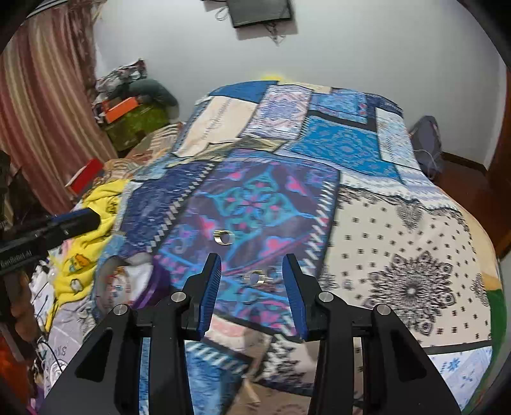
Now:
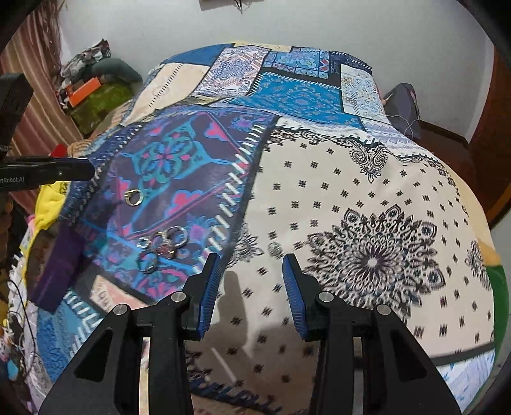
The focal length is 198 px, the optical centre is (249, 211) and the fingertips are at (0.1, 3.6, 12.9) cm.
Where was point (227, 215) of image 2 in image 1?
[313, 259]
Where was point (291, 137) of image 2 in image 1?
[356, 196]
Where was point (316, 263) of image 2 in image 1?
[375, 293]
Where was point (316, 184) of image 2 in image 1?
[374, 236]
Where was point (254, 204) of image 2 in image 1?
[331, 251]
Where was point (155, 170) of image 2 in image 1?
[244, 215]
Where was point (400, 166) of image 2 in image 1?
[430, 220]
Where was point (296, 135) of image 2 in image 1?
[358, 194]
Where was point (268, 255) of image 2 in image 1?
[342, 288]
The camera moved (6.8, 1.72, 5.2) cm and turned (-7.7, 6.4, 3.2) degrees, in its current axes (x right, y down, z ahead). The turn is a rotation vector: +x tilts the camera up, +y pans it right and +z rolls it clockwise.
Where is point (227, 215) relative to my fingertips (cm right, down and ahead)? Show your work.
In image 1: (313, 259)
Lens distortion: too large to triangulate
Estimated depth ~ 16.8 cm
Right of the camera = (x - centre x) * depth / focal length = (227 - 249) * 16.8 / 198 = -1.9 cm
Down from the camera = (y - centre y) * depth / focal length = (215 - 211) * 16.8 / 198 = 0.3 cm
Offset = (right, down, depth) - fingertips = (-1.9, 0.3, 16.8) - (0.1, 3.6, 12.9) = (-2.0, -3.3, 3.9) cm
Between the fingers? no
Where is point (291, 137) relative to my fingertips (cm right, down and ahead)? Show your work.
In image 1: (356, 196)
Lens distortion: too large to triangulate
Estimated depth ~ 18.8 cm
Right of the camera ~ 4.3 cm
Down from the camera ~ -7.5 cm
Offset = (right, down, depth) - fingertips = (4.3, -7.5, 18.8) - (0.1, 3.6, 12.9) = (4.2, -11.1, 5.9) cm
Between the fingers? no
